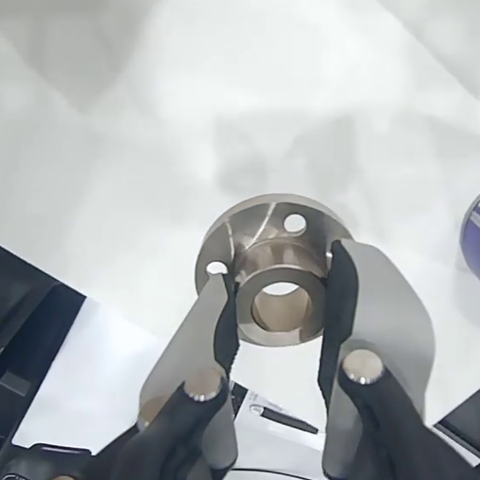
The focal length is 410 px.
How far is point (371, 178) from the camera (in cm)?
20.4
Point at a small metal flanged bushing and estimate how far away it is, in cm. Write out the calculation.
Location: (263, 234)
Edge pixels: (245, 341), (291, 195)
Apparent span = sqrt((291 - 245)**2 + (341 - 195)**2) = 153 px
Physical span ~ 5.1 cm
Distance = focal length * physical span / apparent span = 410 * 5.1 / 153 = 13.7 cm
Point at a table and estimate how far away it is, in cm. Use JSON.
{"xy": [357, 14], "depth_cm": 17.2}
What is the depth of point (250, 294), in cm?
12.6
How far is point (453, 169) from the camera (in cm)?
19.9
